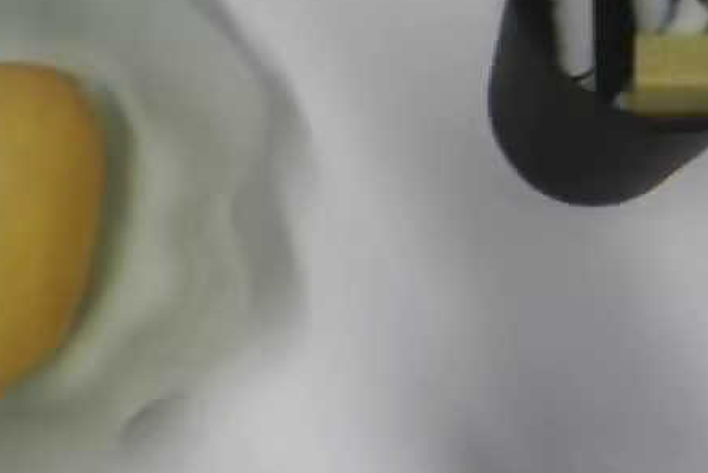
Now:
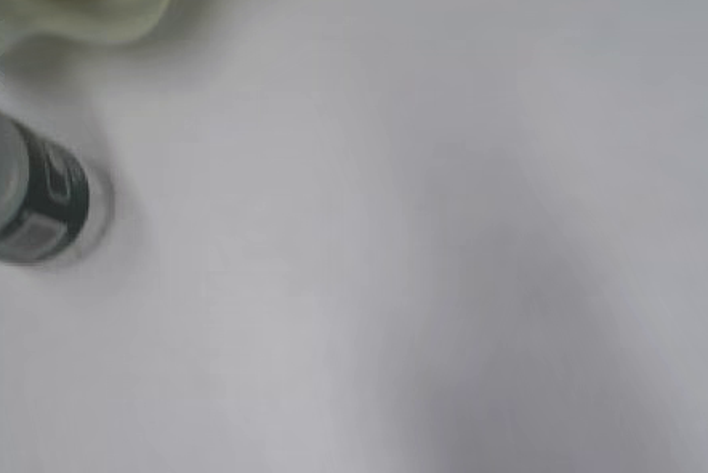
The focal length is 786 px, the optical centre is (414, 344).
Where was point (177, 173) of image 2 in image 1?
out of view
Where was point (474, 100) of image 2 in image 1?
out of view
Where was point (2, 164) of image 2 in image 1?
out of view
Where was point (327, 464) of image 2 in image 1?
out of view
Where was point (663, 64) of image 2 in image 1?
out of view
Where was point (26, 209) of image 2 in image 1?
out of view
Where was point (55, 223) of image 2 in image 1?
out of view
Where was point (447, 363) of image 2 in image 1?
out of view
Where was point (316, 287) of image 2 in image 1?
out of view
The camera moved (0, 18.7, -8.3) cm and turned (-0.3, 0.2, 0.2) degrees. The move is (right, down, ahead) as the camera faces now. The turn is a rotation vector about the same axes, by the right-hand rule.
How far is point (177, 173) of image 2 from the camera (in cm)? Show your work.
Match in image 1: out of view, so can't triangulate
Depth by eye ~ 36.8 cm
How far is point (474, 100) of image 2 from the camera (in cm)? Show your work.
Match in image 1: out of view, so can't triangulate
Depth by eye ~ 36.9 cm
